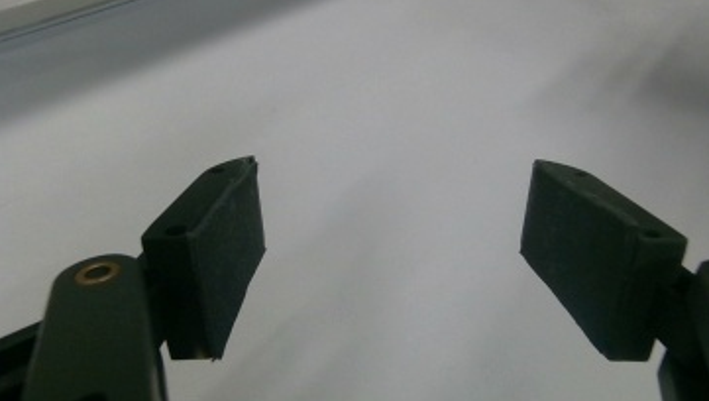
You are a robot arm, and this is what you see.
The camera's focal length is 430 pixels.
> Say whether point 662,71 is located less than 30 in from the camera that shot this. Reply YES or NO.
YES
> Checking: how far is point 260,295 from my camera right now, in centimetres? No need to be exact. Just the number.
16
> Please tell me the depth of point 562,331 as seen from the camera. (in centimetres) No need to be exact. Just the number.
17
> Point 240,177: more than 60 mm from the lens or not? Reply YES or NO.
YES
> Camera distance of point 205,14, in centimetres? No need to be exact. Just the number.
23
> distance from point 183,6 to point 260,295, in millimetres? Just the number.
164
